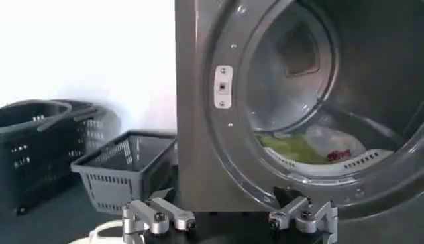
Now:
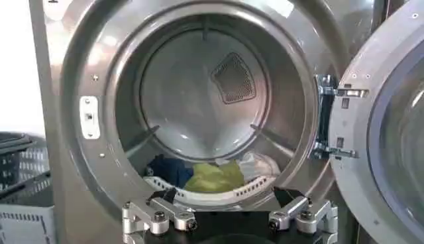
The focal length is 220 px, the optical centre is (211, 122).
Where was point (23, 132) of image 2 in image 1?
[89, 102]
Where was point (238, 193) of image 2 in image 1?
[347, 166]
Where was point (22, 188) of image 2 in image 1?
[99, 154]
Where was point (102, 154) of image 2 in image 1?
[230, 124]
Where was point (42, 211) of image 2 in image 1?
[130, 175]
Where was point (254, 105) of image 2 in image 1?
[316, 79]
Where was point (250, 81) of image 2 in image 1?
[315, 54]
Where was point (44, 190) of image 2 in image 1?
[115, 156]
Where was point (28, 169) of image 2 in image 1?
[94, 136]
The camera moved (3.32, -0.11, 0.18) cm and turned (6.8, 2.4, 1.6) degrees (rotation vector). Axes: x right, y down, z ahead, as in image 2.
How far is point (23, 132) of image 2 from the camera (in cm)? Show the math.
In image 1: (89, 102)
Lens distortion: small
Corrected for the turn = (89, 102) rotated by (-6.8, -2.4, -1.6) degrees = (77, 132)
Shift in x = 77 − 23 = 54 px
Pixels from centre = 77 − 211 = -134 px
Depth = (focal length × move right − pixels from centre × move ahead) ÷ shift = (220 × 3.32 − (-134) × 0.18) ÷ 54 = (730.4 − (-24.12)) ÷ 54 = 754.52 ÷ 54 = 14.0 cm
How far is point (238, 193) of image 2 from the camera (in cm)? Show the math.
In image 1: (347, 166)
Lens distortion: small
Corrected for the turn = (347, 166) rotated by (-6.8, -2.4, -1.6) degrees = (340, 189)
Shift in x = 340 − 238 = 102 px
Pixels from centre = 340 − 211 = 129 px
Depth = (focal length × move right − pixels from centre × move ahead) ÷ shift = (220 × 3.32 − 129 × 0.18) ÷ 102 = (730.4 − 23.22) ÷ 102 = 707.18 ÷ 102 = 6.9 cm
